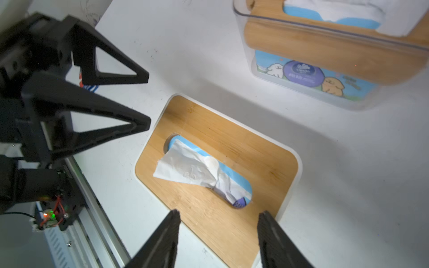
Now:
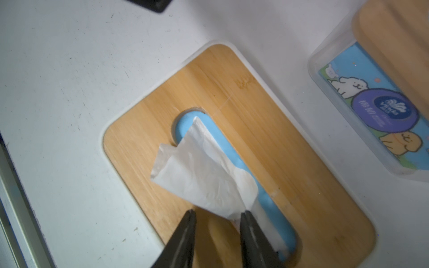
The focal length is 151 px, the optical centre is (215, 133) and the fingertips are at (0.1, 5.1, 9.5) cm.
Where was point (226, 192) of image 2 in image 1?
[197, 171]
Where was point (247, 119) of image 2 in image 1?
[198, 127]
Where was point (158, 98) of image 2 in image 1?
[153, 138]
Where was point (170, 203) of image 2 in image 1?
[172, 190]
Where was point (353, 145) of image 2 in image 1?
[308, 105]
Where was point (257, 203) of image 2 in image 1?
[221, 172]
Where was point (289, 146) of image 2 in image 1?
[225, 130]
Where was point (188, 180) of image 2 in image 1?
[171, 170]
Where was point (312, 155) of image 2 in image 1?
[240, 128]
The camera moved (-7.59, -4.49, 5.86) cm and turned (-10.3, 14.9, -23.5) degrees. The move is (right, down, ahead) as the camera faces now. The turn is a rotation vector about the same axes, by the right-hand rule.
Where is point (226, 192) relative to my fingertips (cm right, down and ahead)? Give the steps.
Same point in image 1: (197, 171)
Lens distortion: small
With the camera's turn undone = (197, 171) rotated by (10.3, -14.9, 23.5) degrees = (148, 126)
Shift in x = 148 - 226 = -78 px
Pixels from centre = 148 - 215 = -67 px
Depth = (focal length × move right - pixels from centre × move ahead) / shift = (151 × (-7.59) - (-67) × 5.86) / (-78) = (-1146.09 - (-392.62)) / (-78) = -753.47 / (-78) = 9.7 cm
Right of the camera ≈ 0.7 cm
Down from the camera ≈ 3.6 cm
From the fingertips = (right, down, depth) - fingertips = (0.7, 3.6, 9.7) - (0.1, 5.1, 9.5) = (0.6, -1.5, 0.2) cm
Between the fingers? maybe
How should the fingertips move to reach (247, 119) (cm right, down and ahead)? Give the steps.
Same point in image 1: (198, 127)
Lens distortion: small
With the camera's turn undone = (198, 127) rotated by (10.3, -14.9, 23.5) degrees = (166, 83)
Shift in x = 166 - 247 = -81 px
Pixels from centre = 166 - 215 = -49 px
Depth = (focal length × move right - pixels from centre × move ahead) / shift = (151 × (-7.59) - (-49) × 5.86) / (-81) = (-1146.09 - (-287.14)) / (-81) = -858.95 / (-81) = 10.6 cm
Right of the camera = (x - centre x) × depth / focal length = (247 - 215) × 10.6 / 151 = 2.2 cm
Down from the camera = (y - centre y) × depth / focal length = (119 - 133) × 10.6 / 151 = -1.0 cm
From the fingertips = (right, down, depth) - fingertips = (2.2, -1.0, 10.6) - (0.1, 5.1, 9.5) = (2.1, -6.1, 1.1) cm
Between the fingers? no
